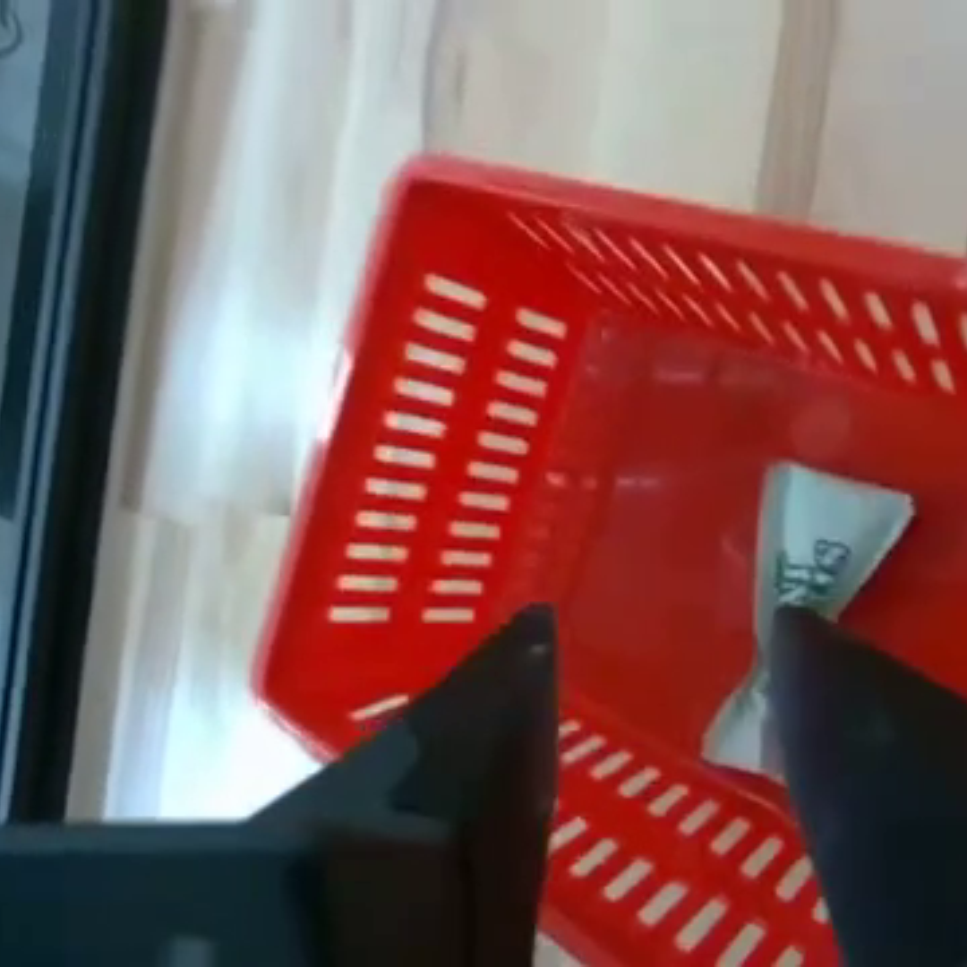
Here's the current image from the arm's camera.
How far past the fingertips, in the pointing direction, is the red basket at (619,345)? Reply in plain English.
The approach-axis offset between the TCP and the red basket is 97 mm.
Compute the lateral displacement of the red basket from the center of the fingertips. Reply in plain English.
The left-right offset of the red basket with respect to the end effector is 4 mm to the left.
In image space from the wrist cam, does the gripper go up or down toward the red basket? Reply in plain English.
In the camera picture, the jaws need to travel toward the red basket by going up.
